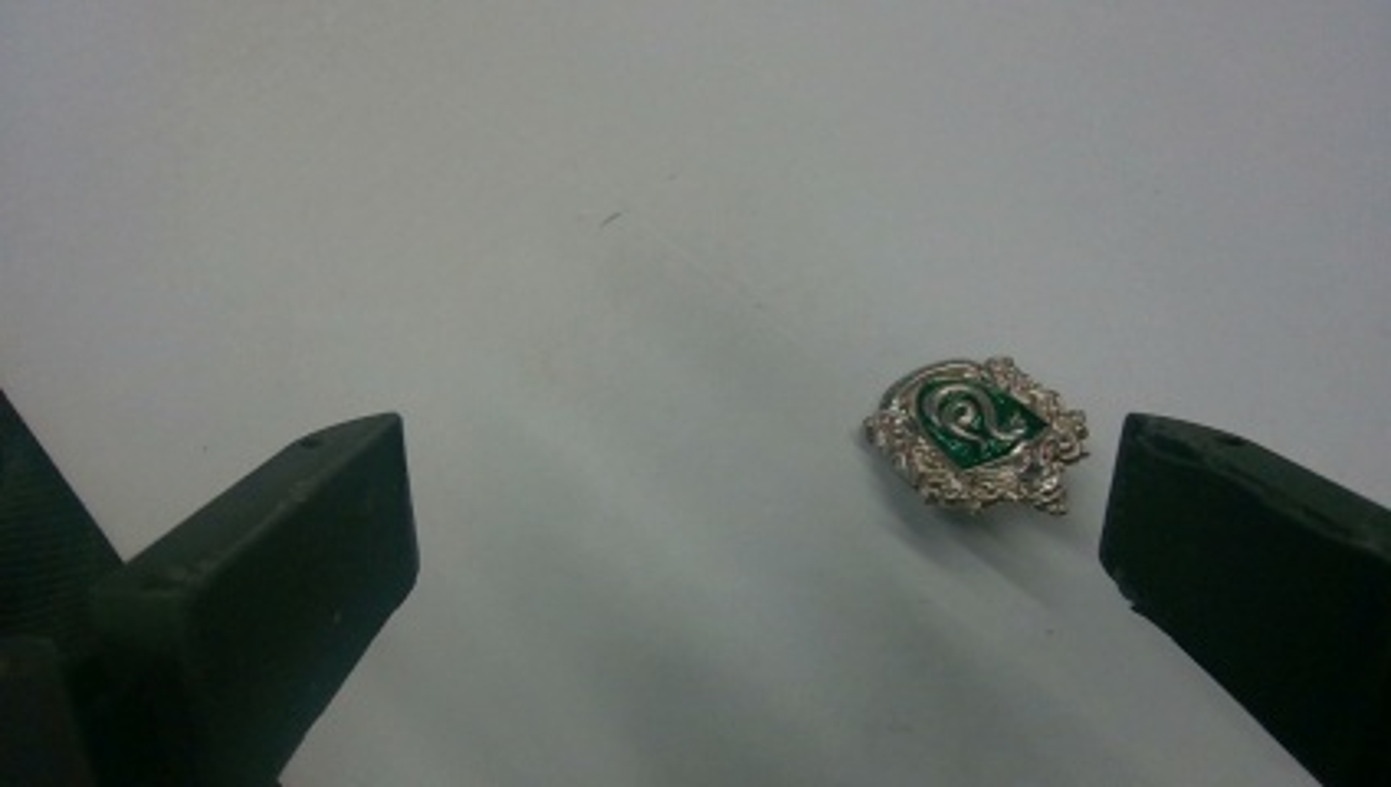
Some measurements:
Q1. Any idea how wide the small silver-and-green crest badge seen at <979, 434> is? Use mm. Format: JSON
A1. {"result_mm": 37}

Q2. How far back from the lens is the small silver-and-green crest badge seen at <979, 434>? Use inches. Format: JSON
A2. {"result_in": 5.0}

